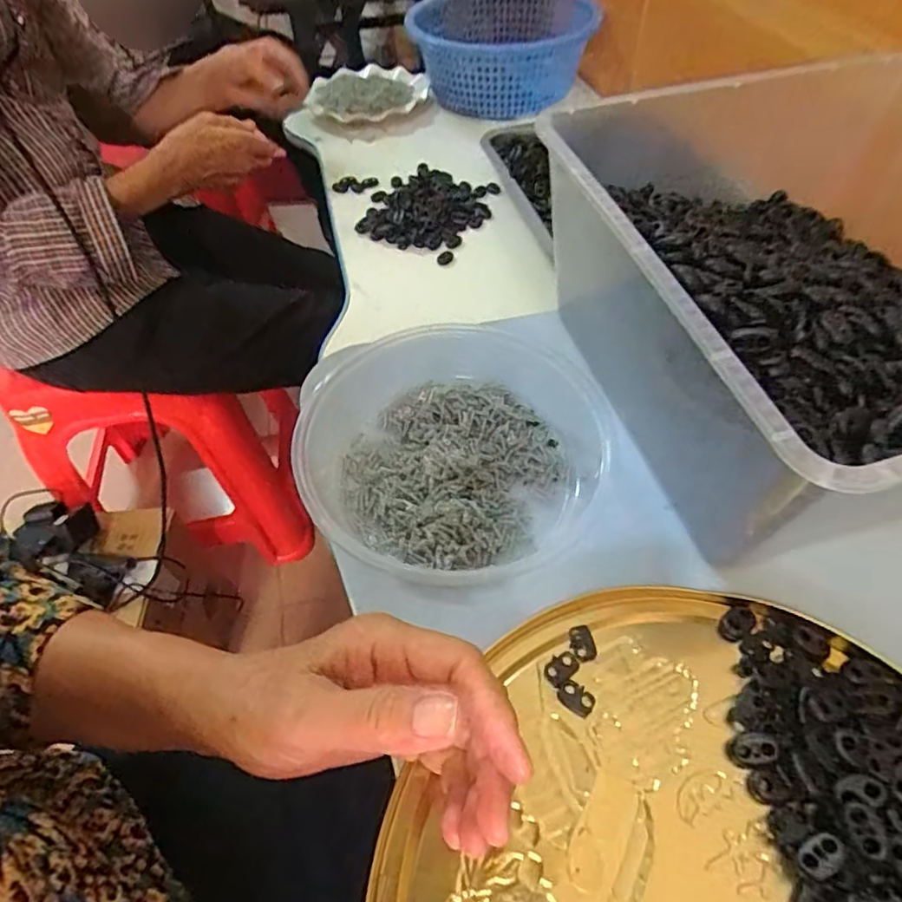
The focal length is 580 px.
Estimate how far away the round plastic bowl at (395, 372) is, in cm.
37.7
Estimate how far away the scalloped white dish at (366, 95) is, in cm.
90.9
